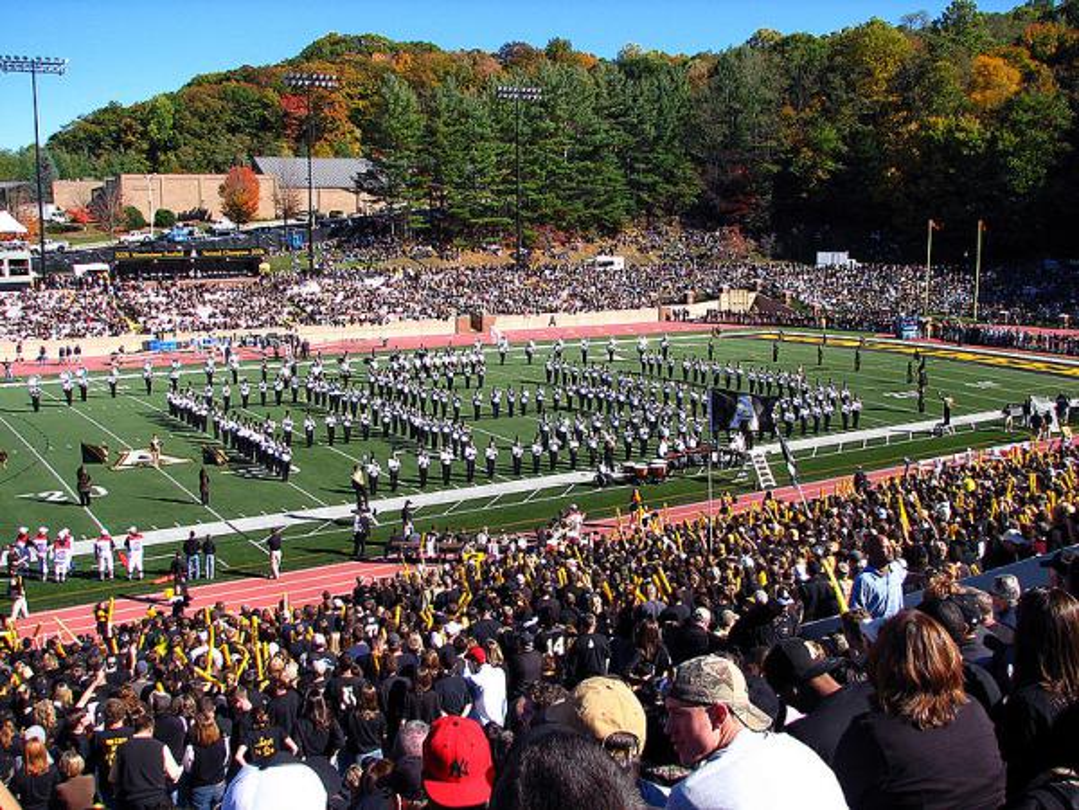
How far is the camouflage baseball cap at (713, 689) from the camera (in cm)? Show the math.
Edges: (670, 681), (772, 721)
True size ≈ 34.4 cm
Size in pixels = √((772 − 670)² + (721 − 681)²) = 110 px
Focal length ≈ 1130 px
Distance = focal length × true size / size in pixels = 1130 × 34.4 / 110 = 353.4 cm
